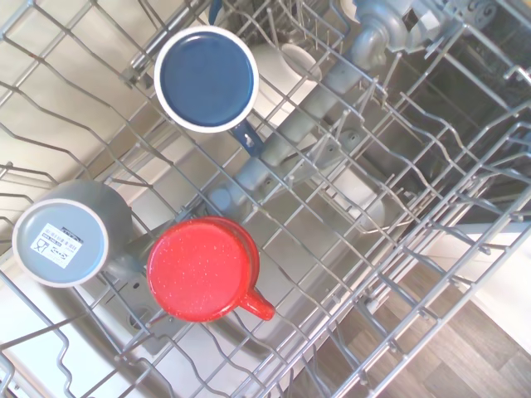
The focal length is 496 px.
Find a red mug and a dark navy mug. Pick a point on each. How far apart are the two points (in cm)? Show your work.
Red mug: at (204, 267), depth: about 38.5 cm
Dark navy mug: at (206, 80), depth: about 41.3 cm
Difference across the image: about 15.3 cm
Depth difference = 41.3 - 38.5 = 2.8 cm
Total distance = sqrt(difference across the image^2 + depth difference^2) = sqrt(15.3^2 + 2.8^2) = 15.6 cm
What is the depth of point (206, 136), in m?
0.839
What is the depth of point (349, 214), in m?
0.821
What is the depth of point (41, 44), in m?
0.590
